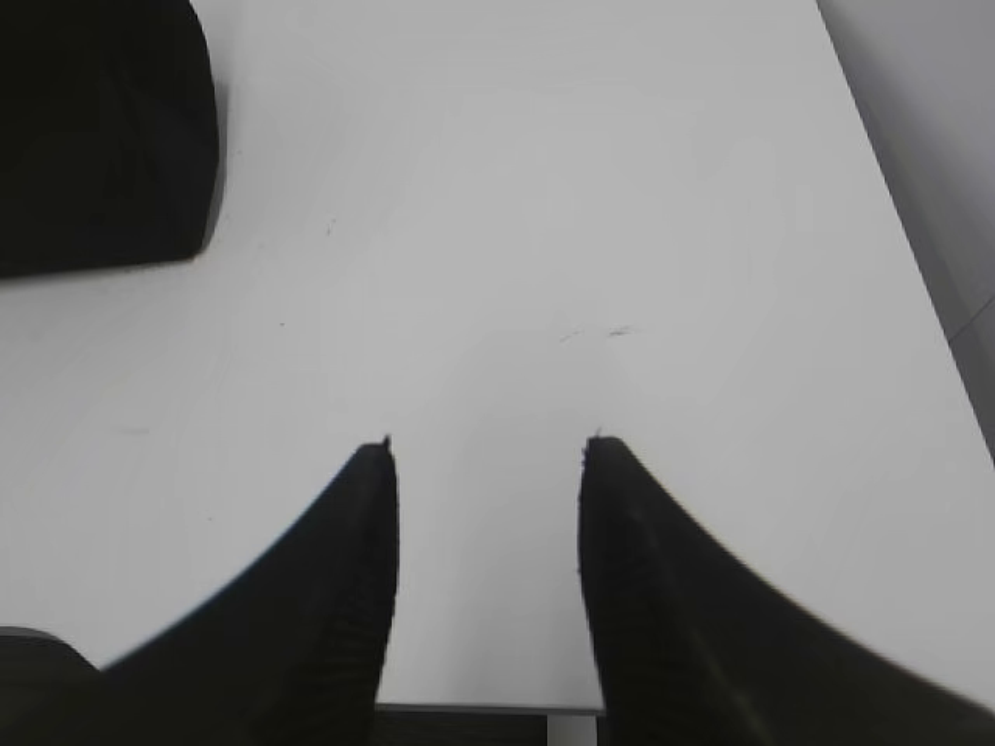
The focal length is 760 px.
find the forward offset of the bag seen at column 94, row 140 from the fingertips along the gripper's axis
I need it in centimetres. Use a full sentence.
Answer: The axial distance from the jaws to the bag seen at column 94, row 140 is 25.1 centimetres.
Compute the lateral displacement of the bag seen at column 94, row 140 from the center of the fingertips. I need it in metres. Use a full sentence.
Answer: Centering the tool tip on the bag seen at column 94, row 140 calls for a sideways translation of 0.171 metres to the left.
